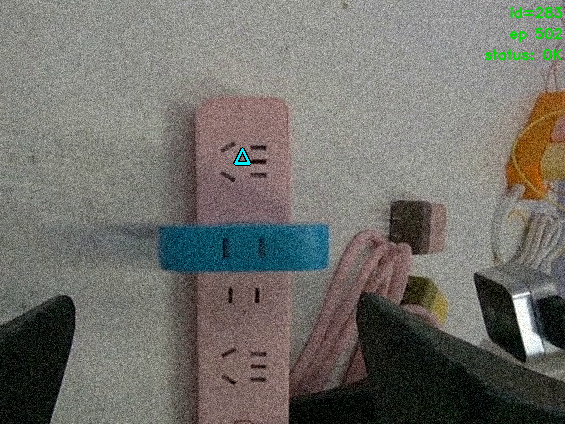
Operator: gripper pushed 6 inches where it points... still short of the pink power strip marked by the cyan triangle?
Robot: No.
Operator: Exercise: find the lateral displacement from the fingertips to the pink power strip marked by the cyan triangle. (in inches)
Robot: 0.3 to the right
